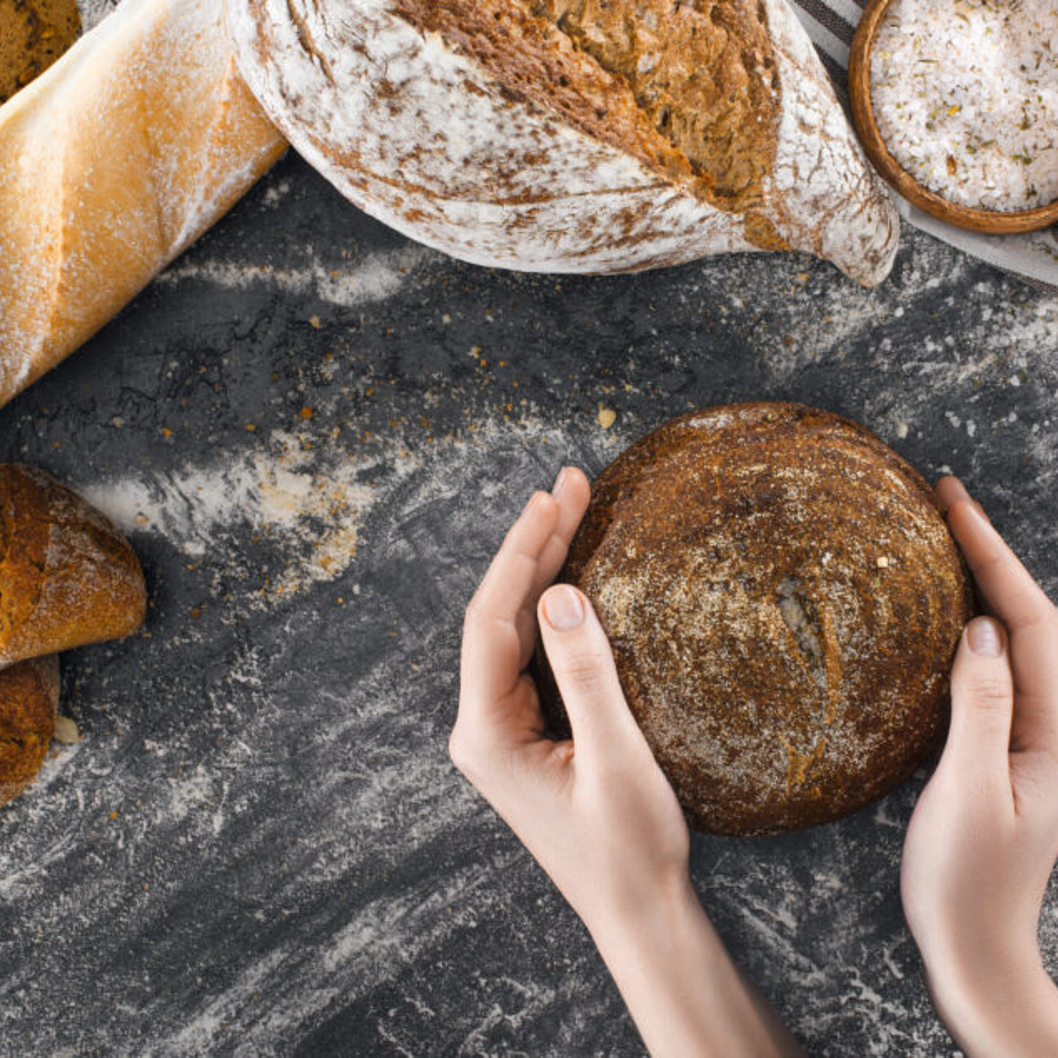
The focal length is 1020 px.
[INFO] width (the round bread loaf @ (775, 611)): 16 cm
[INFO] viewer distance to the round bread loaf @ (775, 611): 38 cm
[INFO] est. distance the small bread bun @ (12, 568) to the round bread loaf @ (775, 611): 32 cm
